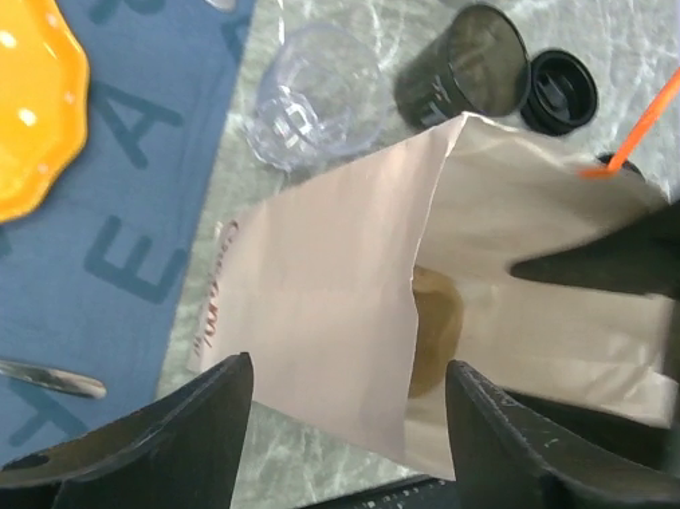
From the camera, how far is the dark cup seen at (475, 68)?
466 mm
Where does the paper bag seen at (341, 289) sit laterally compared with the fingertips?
left: 5 mm
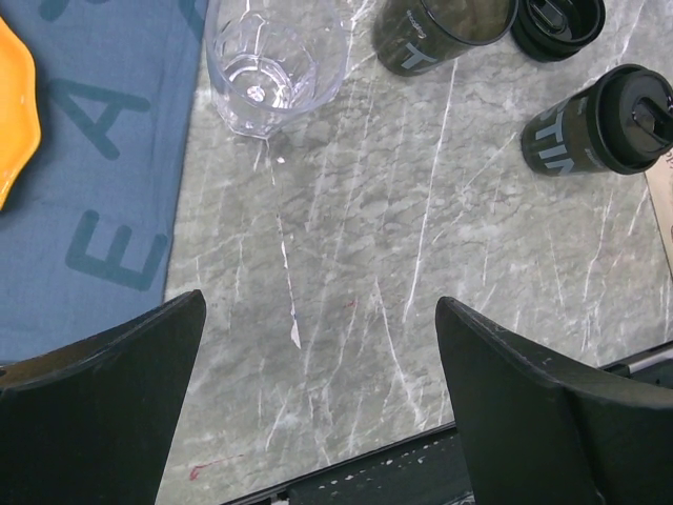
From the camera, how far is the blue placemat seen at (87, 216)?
278 mm
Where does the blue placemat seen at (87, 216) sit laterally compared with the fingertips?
left: 164 mm
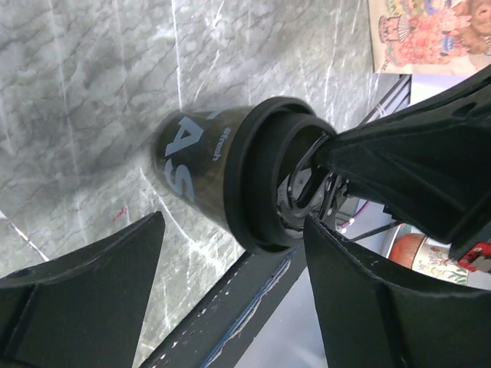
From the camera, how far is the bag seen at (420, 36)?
386 mm
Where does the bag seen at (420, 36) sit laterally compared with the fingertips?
right: 230 mm
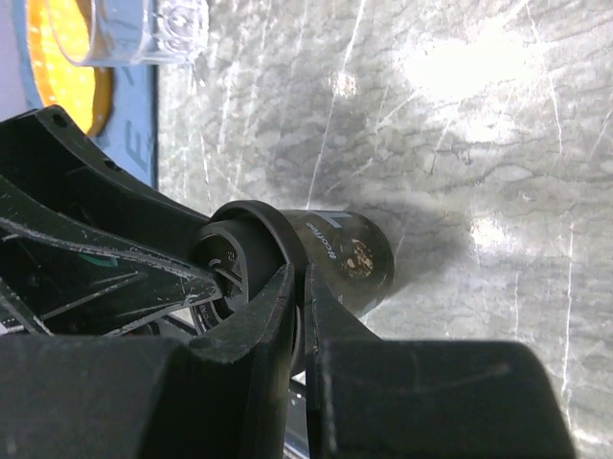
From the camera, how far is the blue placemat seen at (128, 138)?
421 mm
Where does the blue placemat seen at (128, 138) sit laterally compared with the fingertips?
left: 205 mm
